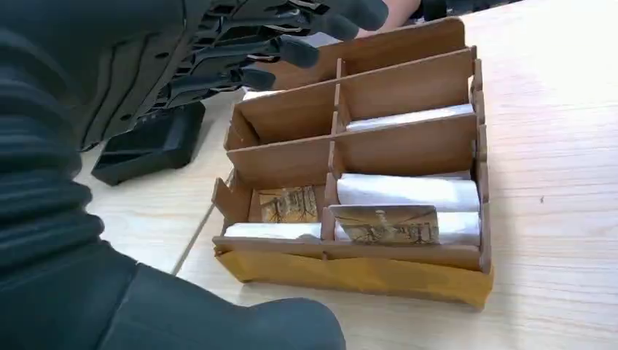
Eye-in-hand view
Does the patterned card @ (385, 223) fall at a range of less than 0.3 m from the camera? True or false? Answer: True
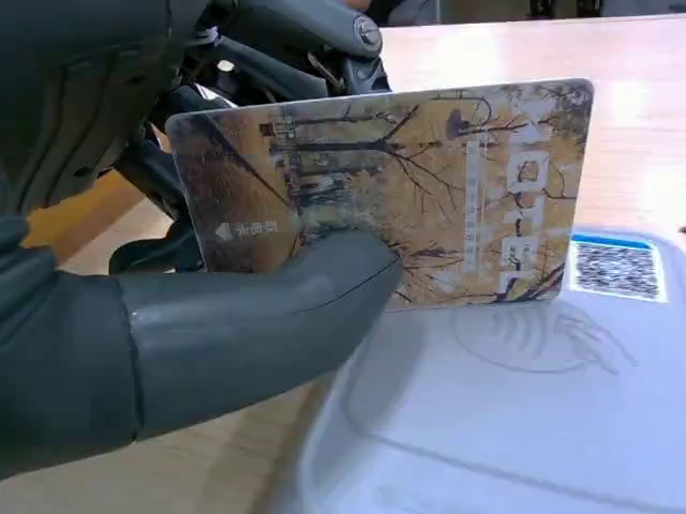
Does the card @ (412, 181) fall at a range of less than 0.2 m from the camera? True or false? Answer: True
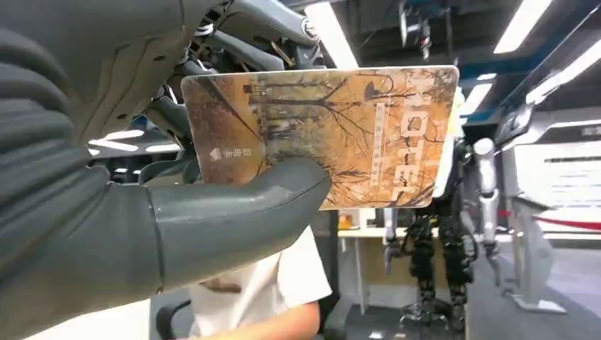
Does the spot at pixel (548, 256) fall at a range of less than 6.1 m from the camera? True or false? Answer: True
